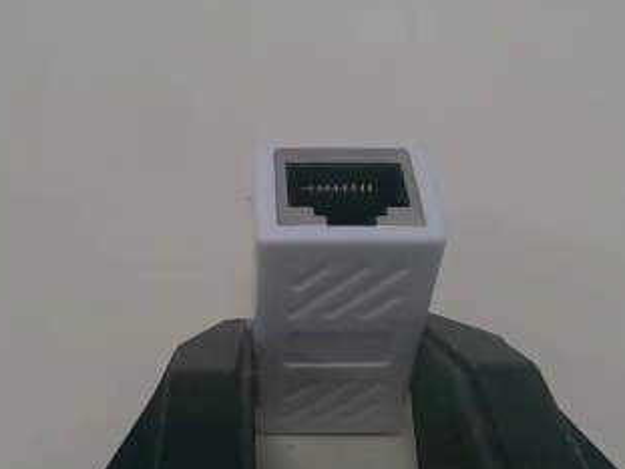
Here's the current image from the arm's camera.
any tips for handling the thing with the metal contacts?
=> hold it by its plastic sides and keep the fingers away from the contacts inside the opening.
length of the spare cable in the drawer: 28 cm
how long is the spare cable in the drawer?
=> the spare cable in the drawer is 28 cm long.
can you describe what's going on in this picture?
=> two dark gripper fingers are on either side of a white plastic piece with a network-style socket facing up. the socket has a row of thin metal contacts inside, and the body has slanted ridges on its side. the background is a plain, pale grey surface.
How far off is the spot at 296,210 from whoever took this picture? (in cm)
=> 8.4
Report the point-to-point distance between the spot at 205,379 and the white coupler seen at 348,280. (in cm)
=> 1.9
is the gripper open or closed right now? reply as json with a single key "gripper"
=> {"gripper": "partly open, with an object between the fingers"}
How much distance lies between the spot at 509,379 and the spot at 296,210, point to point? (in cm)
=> 2.7
